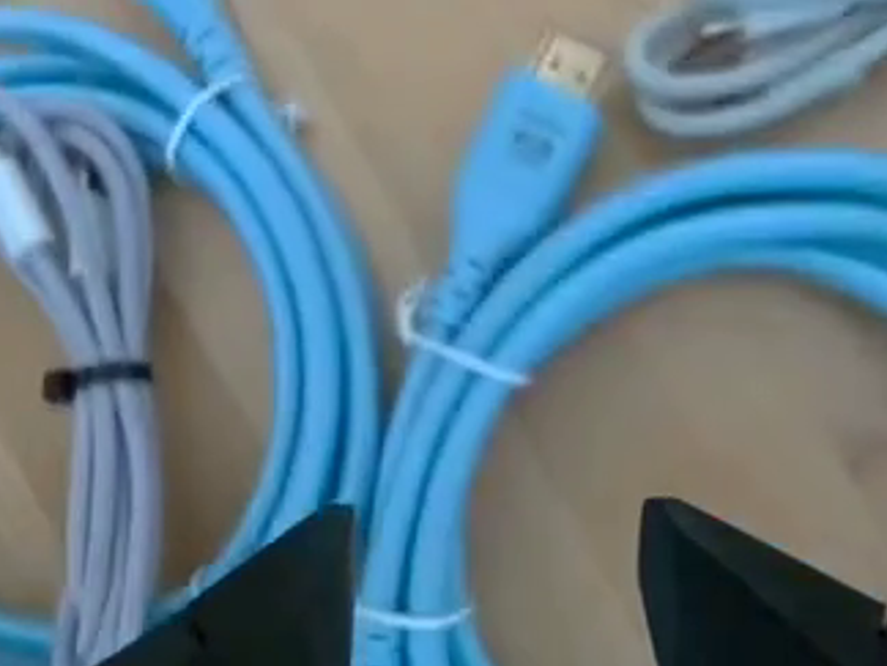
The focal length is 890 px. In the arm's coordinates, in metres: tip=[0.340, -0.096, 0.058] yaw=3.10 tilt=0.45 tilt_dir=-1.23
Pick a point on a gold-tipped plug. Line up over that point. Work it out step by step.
Gold-tipped plug: at (565, 67)
Where the gripper would land: (526, 502)
Gap right in the picture: about 0.009 m
Gap up in the picture: about 0.083 m
Picture right, in the arm's axes = (cos(yaw), sin(yaw)) = (cos(3.10), sin(3.10)) = (-0.999, 0.042)
Picture up, in the arm's axes = (-sin(yaw), cos(yaw)) = (-0.042, -0.999)
Move = gap right * picture right + gap up * picture up = 0.009 * (-0.999, 0.042) + 0.083 * (-0.042, -0.999) = (-0.012, -0.083) m
New position = tip + move = (0.340, -0.096) + (-0.012, -0.083) = (0.328, -0.179) m
Length of the move = sqrt((-0.012)^2 + (-0.083)^2) = 0.084 m
Already lined up (within 0.02 m)? 0.084 >= 0.02, so no
